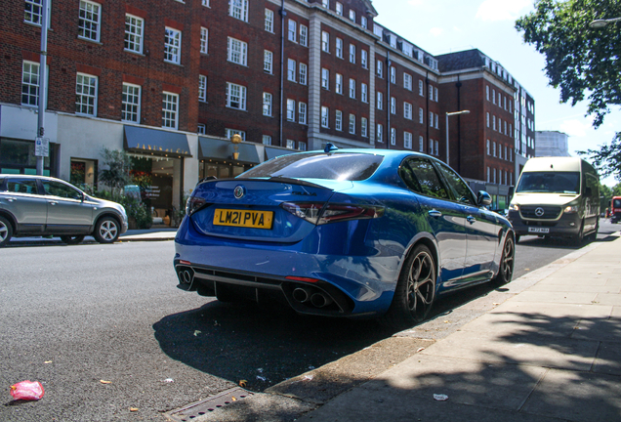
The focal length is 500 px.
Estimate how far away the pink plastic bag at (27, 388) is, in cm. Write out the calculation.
Opposite edges: (10, 390), (44, 390)
Actual size ≈ 18.6 cm
Size in the image = 44 - 10 = 34 px
Distance = focal length · actual size / size in the image = 500 · 18.6 / 34 = 273.5 cm
